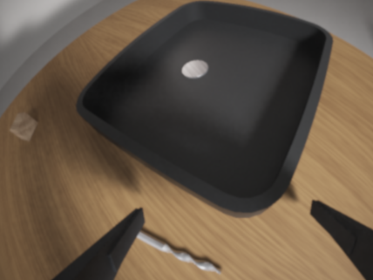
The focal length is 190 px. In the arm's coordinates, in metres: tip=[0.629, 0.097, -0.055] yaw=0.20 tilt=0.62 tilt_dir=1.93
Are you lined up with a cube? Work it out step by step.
Cube: at (23, 126)
Going straight down, the gripper lands at: (231, 217)
Error right in the image ~ -0.253 m
Error up in the image ~ 0.089 m
Image right, in the arm's axes = (cos(yaw), sin(yaw)) = (cos(0.20), sin(0.20)) = (0.980, 0.199)
Image up, in the arm's axes = (-sin(yaw), cos(yaw)) = (-0.199, 0.980)
Move = error right * image right + error up * image up = -0.253 * (0.980, 0.199) + 0.089 * (-0.199, 0.980) = (-0.266, 0.037) m
Target = tip + move = (0.629, 0.097) + (-0.266, 0.037) = (0.363, 0.134) m
Length of the move = sqrt((-0.266)**2 + 0.037**2) = 0.269 m
Lined up (within 0.02 m)? 0.269 >= 0.02, so no
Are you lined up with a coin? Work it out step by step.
Coin: at (194, 69)
Going straight down, the gripper lands at: (231, 217)
Error right in the image ~ -0.026 m
Error up in the image ~ 0.134 m
Image right, in the arm's axes = (cos(yaw), sin(yaw)) = (cos(0.20), sin(0.20)) = (0.980, 0.199)
Image up, in the arm's axes = (-sin(yaw), cos(yaw)) = (-0.199, 0.980)
Move = error right * image right + error up * image up = -0.026 * (0.980, 0.199) + 0.134 * (-0.199, 0.980) = (-0.052, 0.126) m
Target = tip + move = (0.629, 0.097) + (-0.052, 0.126) = (0.577, 0.223) m
Length of the move = sqrt((-0.052)**2 + 0.126**2) = 0.136 m
Lined up (within 0.02 m)? 0.136 >= 0.02, so no
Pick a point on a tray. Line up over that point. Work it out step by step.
Tray: at (217, 107)
Going straight down, the gripper lands at: (231, 217)
Error right in the image ~ -0.006 m
Error up in the image ~ 0.085 m
Image right, in the arm's axes = (cos(yaw), sin(yaw)) = (cos(0.20), sin(0.20)) = (0.980, 0.199)
Image up, in the arm's axes = (-sin(yaw), cos(yaw)) = (-0.199, 0.980)
Move = error right * image right + error up * image up = -0.006 * (0.980, 0.199) + 0.085 * (-0.199, 0.980) = (-0.023, 0.082) m
Target = tip + move = (0.629, 0.097) + (-0.023, 0.082) = (0.606, 0.179) m
Length of the move = sqrt((-0.023)**2 + 0.082**2) = 0.085 m
Lined up to begin with (within 0.02 m)? 0.085 >= 0.02, so no
